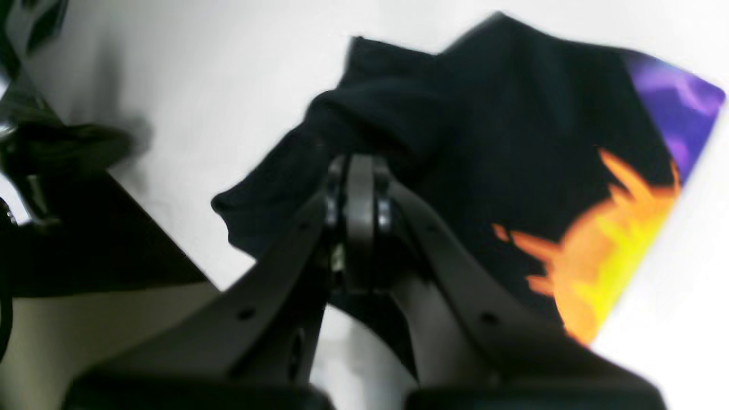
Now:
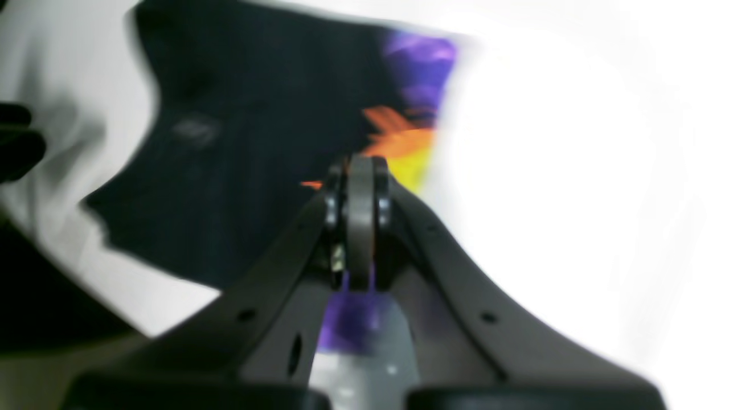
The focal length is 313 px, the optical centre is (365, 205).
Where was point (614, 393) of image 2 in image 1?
on the gripper
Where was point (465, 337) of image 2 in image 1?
on the gripper
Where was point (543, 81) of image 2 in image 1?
out of view
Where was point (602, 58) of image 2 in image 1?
out of view
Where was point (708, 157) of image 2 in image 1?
out of view
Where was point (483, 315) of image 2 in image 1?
on the gripper
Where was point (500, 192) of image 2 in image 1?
[712, 276]
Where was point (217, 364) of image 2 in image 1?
on the gripper
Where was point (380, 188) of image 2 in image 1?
on the gripper
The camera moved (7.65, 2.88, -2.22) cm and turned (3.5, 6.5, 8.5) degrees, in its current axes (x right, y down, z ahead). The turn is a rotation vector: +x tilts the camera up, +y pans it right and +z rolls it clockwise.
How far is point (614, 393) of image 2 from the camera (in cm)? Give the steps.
Match in image 1: it moves with the camera, so can't triangulate
Estimated depth ≈ 3.7 cm
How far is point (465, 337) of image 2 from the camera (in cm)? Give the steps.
Match in image 1: it moves with the camera, so can't triangulate
Estimated depth ≈ 5.5 cm
